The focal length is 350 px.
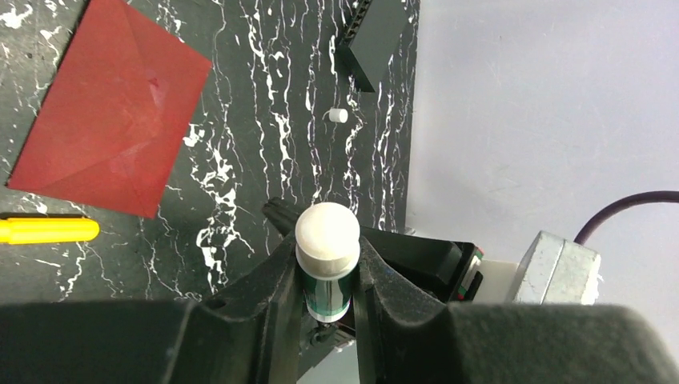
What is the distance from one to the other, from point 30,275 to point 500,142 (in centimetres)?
73.7

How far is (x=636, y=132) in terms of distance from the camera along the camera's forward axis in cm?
57.0

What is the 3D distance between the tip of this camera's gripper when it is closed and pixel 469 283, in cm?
8.9

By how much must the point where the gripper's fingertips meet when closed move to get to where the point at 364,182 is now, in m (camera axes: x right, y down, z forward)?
(0.061, -0.041, 0.497)

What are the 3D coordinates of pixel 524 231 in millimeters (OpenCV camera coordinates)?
(400, 76, 719)

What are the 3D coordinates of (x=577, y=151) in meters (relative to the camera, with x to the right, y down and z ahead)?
(0.447, -0.080, 0.626)

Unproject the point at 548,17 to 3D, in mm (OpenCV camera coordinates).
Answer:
(376, -312, 598)

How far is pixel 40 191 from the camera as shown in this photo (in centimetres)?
25.5

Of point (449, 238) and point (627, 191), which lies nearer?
point (627, 191)

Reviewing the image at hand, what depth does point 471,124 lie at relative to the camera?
28.34 inches

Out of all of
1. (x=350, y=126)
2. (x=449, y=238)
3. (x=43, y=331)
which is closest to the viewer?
(x=43, y=331)

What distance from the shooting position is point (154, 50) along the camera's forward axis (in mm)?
299

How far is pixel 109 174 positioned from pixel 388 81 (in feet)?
1.63

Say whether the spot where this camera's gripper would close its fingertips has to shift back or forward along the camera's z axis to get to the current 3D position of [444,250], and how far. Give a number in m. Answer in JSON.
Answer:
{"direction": "forward", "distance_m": 0.034}

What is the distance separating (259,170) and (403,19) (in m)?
0.38

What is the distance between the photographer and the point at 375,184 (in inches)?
26.94

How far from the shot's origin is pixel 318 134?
50.9cm

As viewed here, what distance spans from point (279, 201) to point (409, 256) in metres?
0.09

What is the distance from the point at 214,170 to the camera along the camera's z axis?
1.239 feet

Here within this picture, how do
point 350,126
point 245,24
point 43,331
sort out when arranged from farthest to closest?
point 350,126 → point 245,24 → point 43,331

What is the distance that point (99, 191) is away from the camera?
287 mm

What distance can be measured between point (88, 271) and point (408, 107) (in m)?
0.63

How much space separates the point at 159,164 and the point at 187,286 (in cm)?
14.1

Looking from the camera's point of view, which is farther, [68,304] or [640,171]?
[640,171]

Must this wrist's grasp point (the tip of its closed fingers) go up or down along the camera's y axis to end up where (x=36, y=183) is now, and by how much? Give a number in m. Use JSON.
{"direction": "up", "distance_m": 0.026}

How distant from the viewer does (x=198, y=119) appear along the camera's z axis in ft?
1.15

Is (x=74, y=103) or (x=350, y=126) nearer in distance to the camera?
(x=74, y=103)
